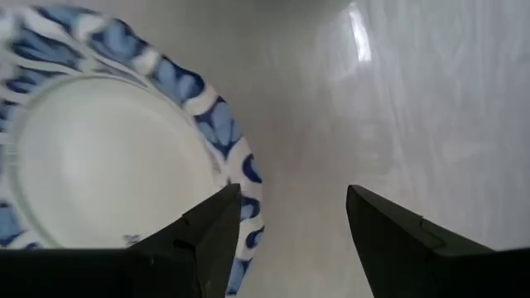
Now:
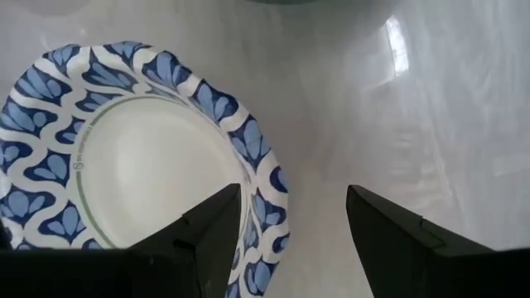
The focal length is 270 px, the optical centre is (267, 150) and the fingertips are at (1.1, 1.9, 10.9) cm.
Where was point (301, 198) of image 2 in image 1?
[273, 189]
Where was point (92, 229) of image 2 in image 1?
[33, 232]
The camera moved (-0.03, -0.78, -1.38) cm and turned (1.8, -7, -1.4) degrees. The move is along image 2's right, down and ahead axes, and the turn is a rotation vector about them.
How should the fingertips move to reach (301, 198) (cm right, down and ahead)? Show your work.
Same point in image 1: (273, 189)
Lens distortion: small
Corrected for the turn = (273, 189) rotated by (-1.8, 7, 1.4) degrees = (305, 199)
Disparity in x = 305 - 301 = 4 px, too small to triangulate
Depth ≈ 14.4 cm
Right of the camera = (x - centre x) * depth / focal length = (301 - 267) * 14.4 / 270 = 1.8 cm
Down from the camera = (y - centre y) * depth / focal length = (198 - 150) * 14.4 / 270 = 2.6 cm
Offset = (right, down, depth) - fingertips = (1.8, 2.6, 14.4) - (1.1, 1.9, 10.9) = (0.7, 0.7, 3.5) cm
Is that point where the fingertips would close? no
